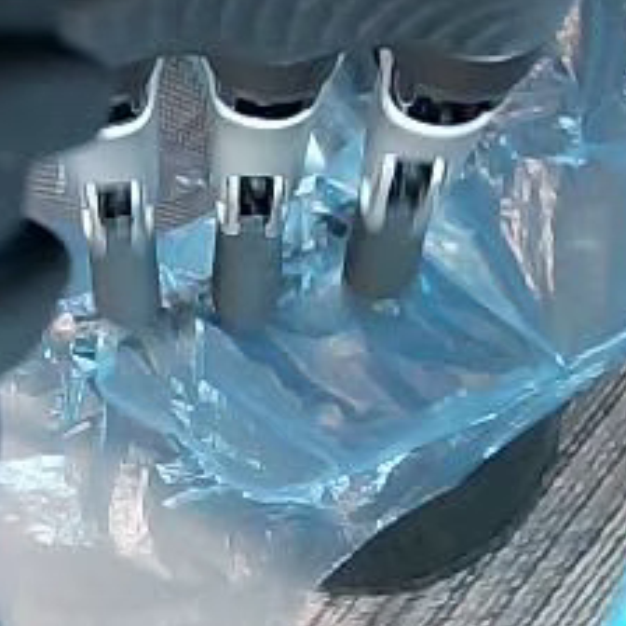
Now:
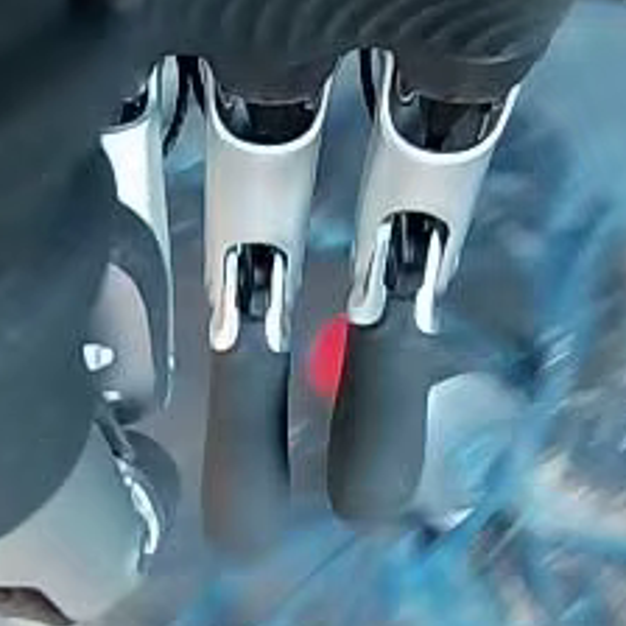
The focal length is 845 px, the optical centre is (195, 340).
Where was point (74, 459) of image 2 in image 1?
moved
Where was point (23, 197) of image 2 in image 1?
on the gripper
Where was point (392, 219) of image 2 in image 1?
on the gripper
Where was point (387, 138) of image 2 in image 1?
on the gripper
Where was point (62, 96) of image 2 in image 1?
on the gripper
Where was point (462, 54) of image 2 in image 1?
on the gripper
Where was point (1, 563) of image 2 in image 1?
on the gripper
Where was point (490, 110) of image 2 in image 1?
on the gripper
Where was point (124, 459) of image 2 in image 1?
on the gripper
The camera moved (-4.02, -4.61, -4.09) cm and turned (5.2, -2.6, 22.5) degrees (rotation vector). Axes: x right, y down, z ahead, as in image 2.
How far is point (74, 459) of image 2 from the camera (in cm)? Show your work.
Same point in image 1: it moved, so can't triangulate
Depth ≈ 8.0 cm
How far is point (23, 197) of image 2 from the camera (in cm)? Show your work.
Same point in image 1: it moves with the camera, so can't triangulate
Depth ≈ 5.7 cm
